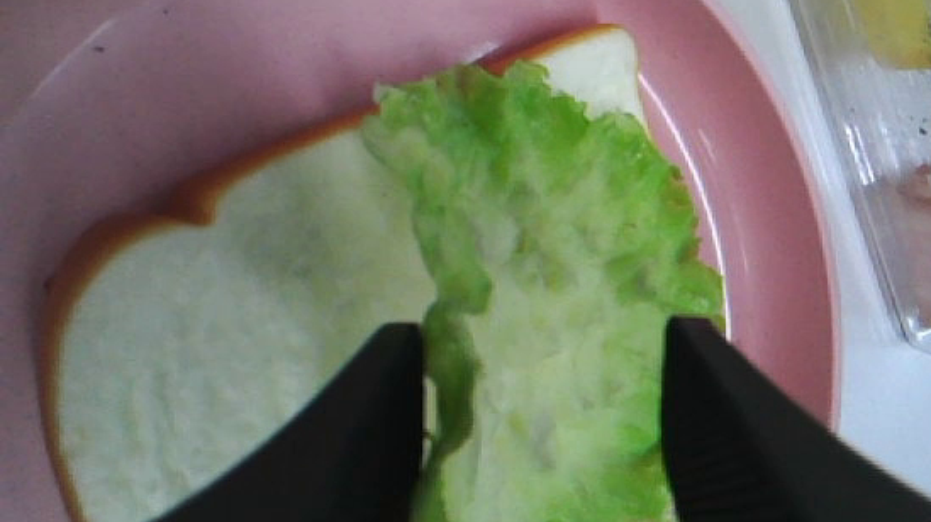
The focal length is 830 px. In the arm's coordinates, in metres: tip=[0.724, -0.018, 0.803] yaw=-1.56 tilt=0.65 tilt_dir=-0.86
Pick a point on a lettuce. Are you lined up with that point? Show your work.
Lettuce: pixel (555, 221)
Spot straight below the gripper: (415, 332)
Error right in the picture: about 0.030 m
Error up in the picture: about 0.022 m
Picture right, in the arm's axes = (cos(yaw), sin(yaw)) = (cos(-1.56), sin(-1.56)) = (0.011, -1.000)
Picture up, in the arm's axes = (-sin(yaw), cos(yaw)) = (1.000, 0.011)
Move = error right * picture right + error up * picture up = 0.030 * (0.011, -1.000) + 0.022 * (1.000, 0.011) = (0.022, -0.030) m
Target = tip + move = (0.724, -0.018) + (0.022, -0.030) = (0.746, -0.048) m
Distance to move = sqrt(0.022^2 + (-0.030)^2) = 0.037 m
Lined up (within 0.02 m)? 0.037 >= 0.02, so no
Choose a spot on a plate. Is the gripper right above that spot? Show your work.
Plate: pixel (209, 5)
Spot straight below the gripper: (415, 332)
Error right in the picture: about -0.035 m
Error up in the picture: about 0.061 m
Picture right, in the arm's axes = (cos(yaw), sin(yaw)) = (cos(-1.56), sin(-1.56)) = (0.011, -1.000)
Picture up, in the arm's axes = (-sin(yaw), cos(yaw)) = (1.000, 0.011)
Move = error right * picture right + error up * picture up = -0.035 * (0.011, -1.000) + 0.061 * (1.000, 0.011) = (0.061, 0.036) m
Target = tip + move = (0.724, -0.018) + (0.061, 0.036) = (0.785, 0.018) m
Distance to move = sqrt(0.061^2 + 0.036^2) = 0.071 m
Lined up (within 0.02 m)? 0.071 >= 0.02, so no
